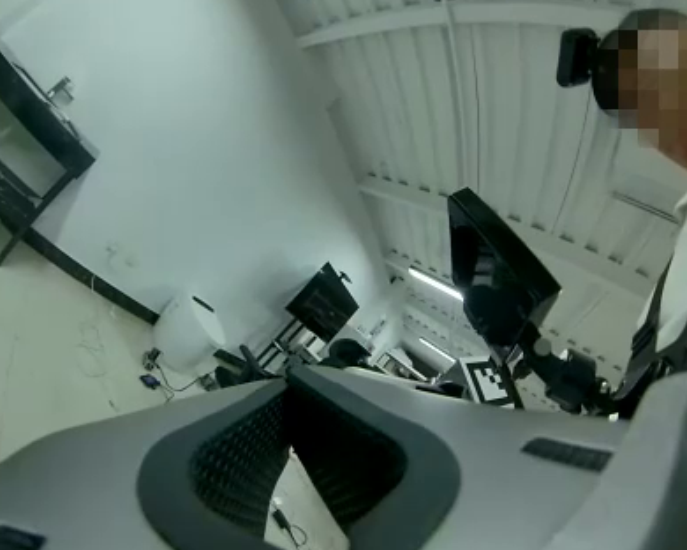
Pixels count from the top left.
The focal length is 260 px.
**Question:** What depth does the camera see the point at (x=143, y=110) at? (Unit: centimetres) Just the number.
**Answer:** 121.4

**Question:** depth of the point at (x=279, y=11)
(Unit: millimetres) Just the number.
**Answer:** 1480

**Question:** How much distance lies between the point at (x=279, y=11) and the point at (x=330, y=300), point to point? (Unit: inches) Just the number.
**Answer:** 114.9

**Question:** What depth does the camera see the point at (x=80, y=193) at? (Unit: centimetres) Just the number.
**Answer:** 114.9

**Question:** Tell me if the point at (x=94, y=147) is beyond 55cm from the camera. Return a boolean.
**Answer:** True

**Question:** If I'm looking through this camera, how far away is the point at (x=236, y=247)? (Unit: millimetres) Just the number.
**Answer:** 2285

